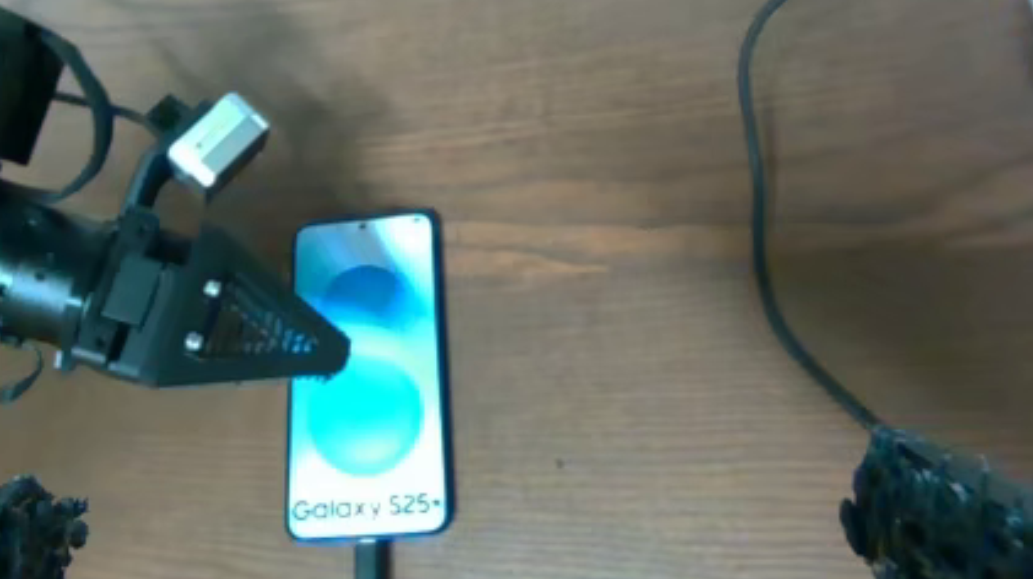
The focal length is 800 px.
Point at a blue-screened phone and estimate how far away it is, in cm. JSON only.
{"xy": [366, 413], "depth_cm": 37.2}
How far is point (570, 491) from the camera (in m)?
0.342
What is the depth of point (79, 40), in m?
0.571
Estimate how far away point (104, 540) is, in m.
0.405
